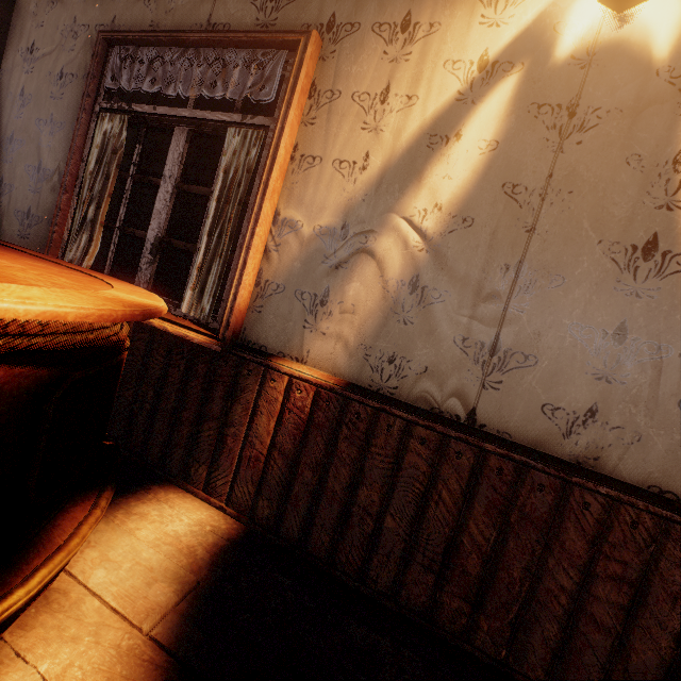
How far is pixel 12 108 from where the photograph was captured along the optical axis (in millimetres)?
2557

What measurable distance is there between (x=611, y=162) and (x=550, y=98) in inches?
14.3

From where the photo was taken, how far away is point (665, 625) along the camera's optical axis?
1.18 meters

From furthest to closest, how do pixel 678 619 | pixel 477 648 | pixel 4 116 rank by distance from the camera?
pixel 4 116 → pixel 477 648 → pixel 678 619

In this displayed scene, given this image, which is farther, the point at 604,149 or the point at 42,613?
the point at 604,149

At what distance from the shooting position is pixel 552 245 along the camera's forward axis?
4.50ft

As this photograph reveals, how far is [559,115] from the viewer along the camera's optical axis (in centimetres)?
138

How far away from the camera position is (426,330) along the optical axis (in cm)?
152

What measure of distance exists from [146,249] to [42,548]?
1583 mm

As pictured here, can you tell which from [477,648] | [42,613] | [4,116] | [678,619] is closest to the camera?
[42,613]

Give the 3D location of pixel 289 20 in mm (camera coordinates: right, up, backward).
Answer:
(-268, 1695, -1805)

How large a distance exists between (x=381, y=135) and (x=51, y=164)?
2363 millimetres

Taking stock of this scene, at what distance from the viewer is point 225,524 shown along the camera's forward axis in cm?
170

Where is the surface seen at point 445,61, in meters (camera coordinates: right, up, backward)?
(0.47, 1.26, -1.54)

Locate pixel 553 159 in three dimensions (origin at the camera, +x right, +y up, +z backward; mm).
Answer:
(865, 735, -1380)

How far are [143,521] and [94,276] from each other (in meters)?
1.26

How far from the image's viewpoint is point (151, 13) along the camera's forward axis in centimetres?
213

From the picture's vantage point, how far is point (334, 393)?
1604 millimetres

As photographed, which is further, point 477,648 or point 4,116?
point 4,116

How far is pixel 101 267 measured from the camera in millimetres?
4359

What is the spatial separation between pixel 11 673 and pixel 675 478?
83.7 inches

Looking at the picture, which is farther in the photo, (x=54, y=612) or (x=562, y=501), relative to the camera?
(x=562, y=501)

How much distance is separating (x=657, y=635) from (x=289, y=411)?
1.59m
